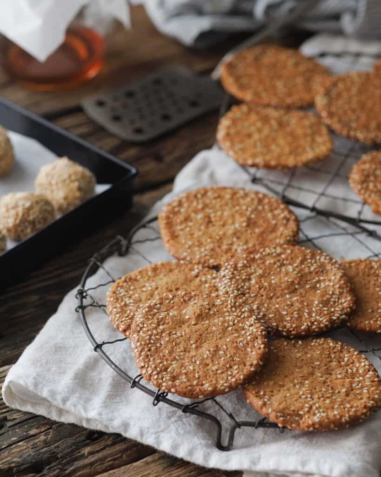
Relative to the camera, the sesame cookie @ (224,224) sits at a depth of fifty-four centimetres.
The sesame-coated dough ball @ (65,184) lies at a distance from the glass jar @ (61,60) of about sixteen centimetres.
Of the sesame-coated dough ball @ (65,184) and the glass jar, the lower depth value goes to the sesame-coated dough ball.
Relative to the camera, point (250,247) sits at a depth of fifty-three centimetres.
